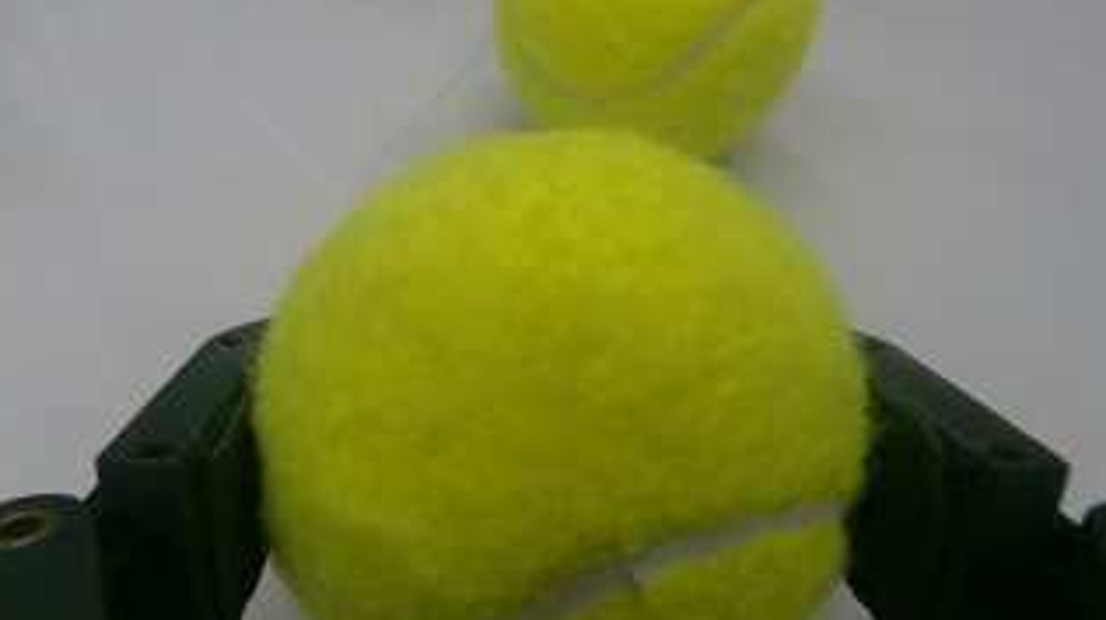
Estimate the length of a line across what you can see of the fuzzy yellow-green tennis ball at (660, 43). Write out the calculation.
Actual size ≈ 5.9 cm
Edges: (502, 43), (806, 43)
Apparent size = 806 - 502 = 304 px
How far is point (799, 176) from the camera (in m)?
0.179
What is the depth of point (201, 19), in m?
0.228
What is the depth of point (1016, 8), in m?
0.222
